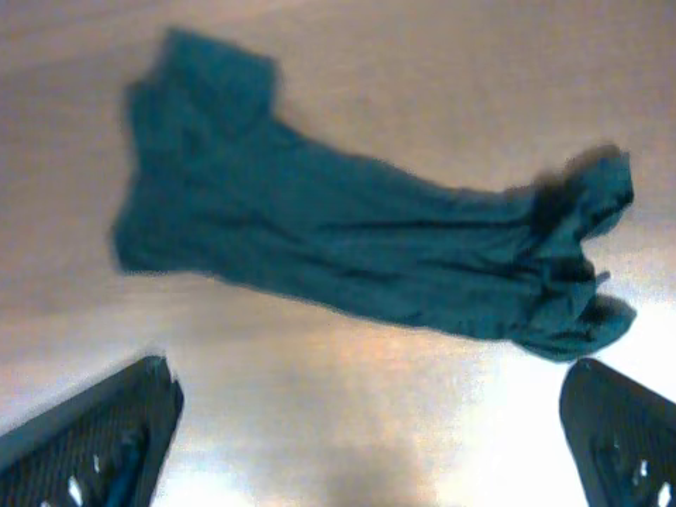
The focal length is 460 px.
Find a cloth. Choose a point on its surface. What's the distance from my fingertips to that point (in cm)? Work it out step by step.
Where the fingertips would meet: pixel (366, 419), depth ≈ 9.5 cm
Cloth: pixel (264, 210), depth ≈ 47.3 cm
Forward = object depth − fingertip depth = 47.3 − 9.5 = 37.8 cm
Right of the fingertips ≈ -10.7 cm
Down from the fingertips ≈ -7.7 cm
Distance = √(forward² + right² + down²) = √(37.8² + (-10.7)² + (-7.7)²) = 40.0 cm
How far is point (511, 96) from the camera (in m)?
0.440
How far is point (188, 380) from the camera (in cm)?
49.1
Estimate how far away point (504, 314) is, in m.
0.434
